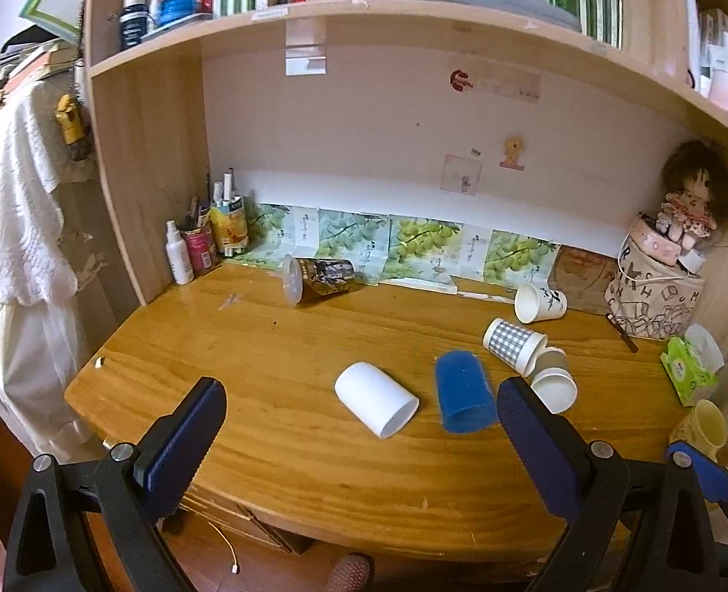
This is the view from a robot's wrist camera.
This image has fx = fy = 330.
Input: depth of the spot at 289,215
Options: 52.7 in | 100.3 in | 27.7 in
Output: 27.7 in
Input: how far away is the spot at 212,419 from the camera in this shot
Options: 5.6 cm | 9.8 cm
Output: 9.8 cm
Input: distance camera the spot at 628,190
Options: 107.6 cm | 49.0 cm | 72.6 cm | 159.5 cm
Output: 49.0 cm
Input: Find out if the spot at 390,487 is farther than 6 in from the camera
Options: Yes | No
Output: Yes
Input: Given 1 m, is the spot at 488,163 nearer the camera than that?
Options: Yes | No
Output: Yes
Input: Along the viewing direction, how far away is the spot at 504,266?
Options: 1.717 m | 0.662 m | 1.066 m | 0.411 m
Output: 0.662 m
